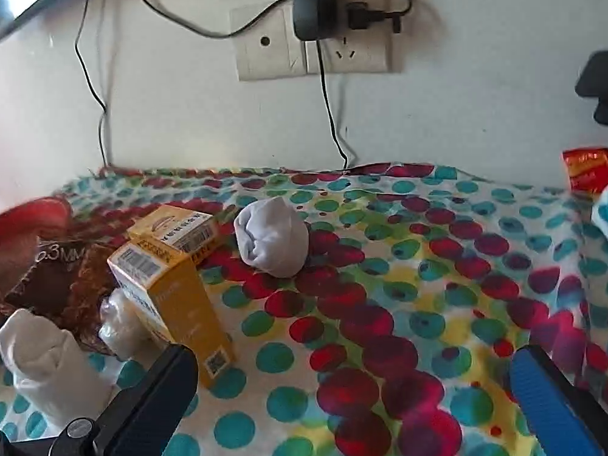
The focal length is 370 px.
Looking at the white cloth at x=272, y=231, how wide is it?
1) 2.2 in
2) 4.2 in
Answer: 1) 2.2 in
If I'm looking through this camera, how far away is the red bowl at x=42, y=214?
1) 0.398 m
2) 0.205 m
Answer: 1) 0.398 m
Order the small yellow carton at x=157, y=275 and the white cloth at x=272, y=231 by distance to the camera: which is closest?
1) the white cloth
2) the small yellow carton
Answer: 2) the small yellow carton
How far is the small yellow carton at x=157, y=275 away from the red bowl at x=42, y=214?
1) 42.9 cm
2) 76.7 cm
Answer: 1) 42.9 cm
